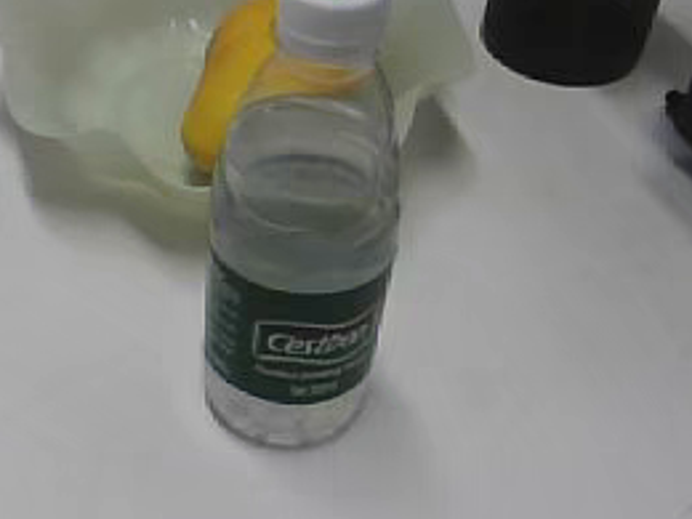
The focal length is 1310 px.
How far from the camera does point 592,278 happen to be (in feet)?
1.798

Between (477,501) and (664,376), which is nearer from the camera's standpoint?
(477,501)

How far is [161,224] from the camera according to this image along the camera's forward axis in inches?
21.28

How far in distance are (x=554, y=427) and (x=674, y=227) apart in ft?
0.440

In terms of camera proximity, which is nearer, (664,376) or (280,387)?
(280,387)

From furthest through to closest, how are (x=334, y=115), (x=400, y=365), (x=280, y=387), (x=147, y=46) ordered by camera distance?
(x=147, y=46), (x=400, y=365), (x=280, y=387), (x=334, y=115)

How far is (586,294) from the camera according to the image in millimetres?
540

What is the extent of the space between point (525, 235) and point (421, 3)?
0.383 ft

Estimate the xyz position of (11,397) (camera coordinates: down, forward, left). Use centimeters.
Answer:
(4.9, 45.9, 12.0)

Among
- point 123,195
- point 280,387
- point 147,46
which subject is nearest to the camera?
point 280,387

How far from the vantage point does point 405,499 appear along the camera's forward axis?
44.9 cm

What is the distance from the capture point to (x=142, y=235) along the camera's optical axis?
53.3cm

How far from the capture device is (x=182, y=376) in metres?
0.478

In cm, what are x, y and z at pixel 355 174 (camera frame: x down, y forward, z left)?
(-2.5, 39.0, -0.2)

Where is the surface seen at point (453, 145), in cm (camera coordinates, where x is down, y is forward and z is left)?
(-5.1, 60.5, -4.7)

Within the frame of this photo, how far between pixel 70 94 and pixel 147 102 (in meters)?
0.036

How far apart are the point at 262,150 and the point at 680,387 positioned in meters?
0.207

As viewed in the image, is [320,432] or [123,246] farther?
[123,246]

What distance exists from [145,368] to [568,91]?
0.270m

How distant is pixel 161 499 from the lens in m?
0.434

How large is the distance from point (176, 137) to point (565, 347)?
0.633 ft

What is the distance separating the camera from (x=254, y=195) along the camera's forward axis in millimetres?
391

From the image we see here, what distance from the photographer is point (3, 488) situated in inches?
16.87
